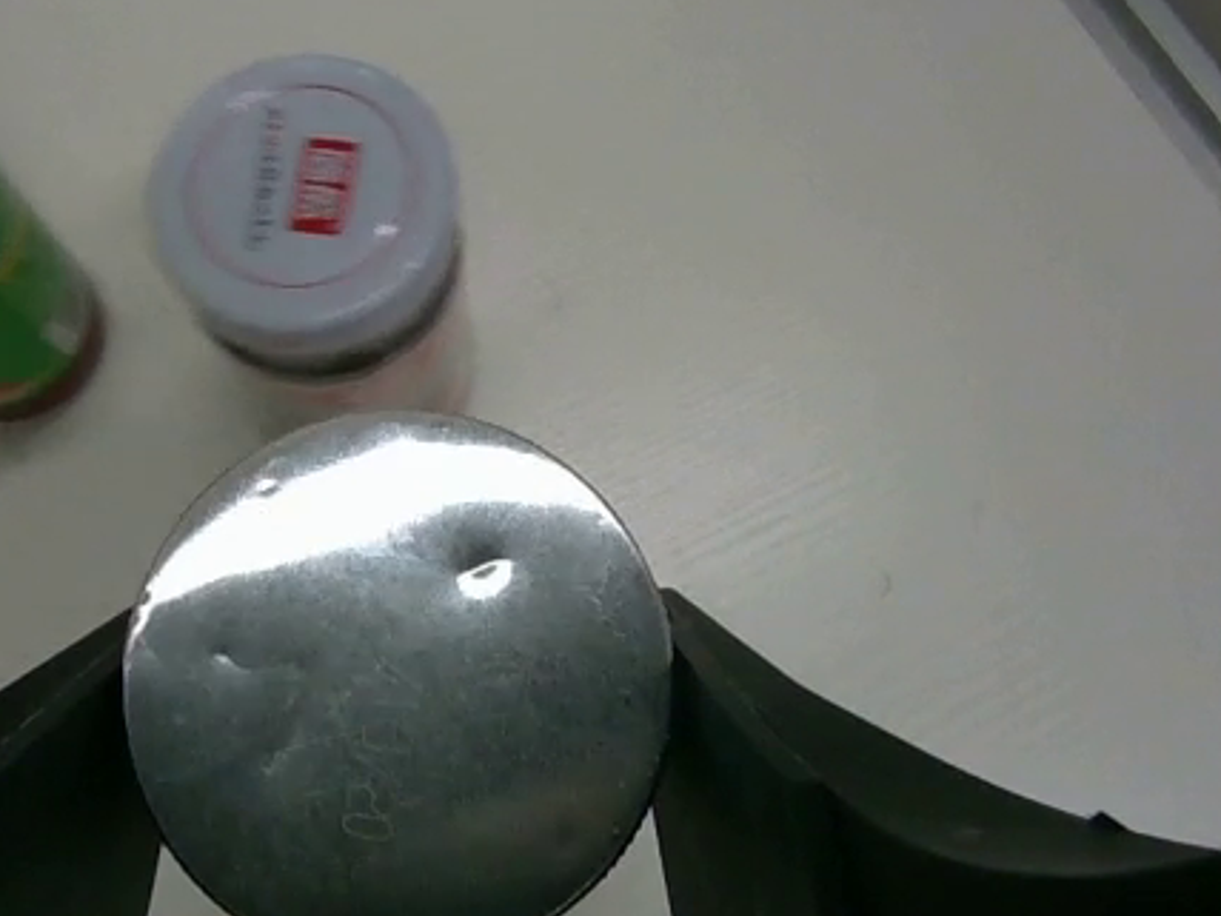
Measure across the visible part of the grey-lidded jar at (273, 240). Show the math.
Physical size ≈ 5.9 cm
Endpoints: (158, 251), (457, 225)
Apparent size = √((457 - 158)² + (251 - 225)²) = 300 px
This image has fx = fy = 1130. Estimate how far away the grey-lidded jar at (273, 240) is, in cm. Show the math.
Distance = focal length × physical size / apparent size = 1130 × 5.9 / 300 = 22.2 cm
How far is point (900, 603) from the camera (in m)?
0.288
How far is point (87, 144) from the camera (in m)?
0.336
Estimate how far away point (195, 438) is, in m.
0.308
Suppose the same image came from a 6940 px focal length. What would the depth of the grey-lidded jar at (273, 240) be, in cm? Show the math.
Distance = focal length × physical size / apparent size = 6940 × 5.9 / 300 = 136.5 cm
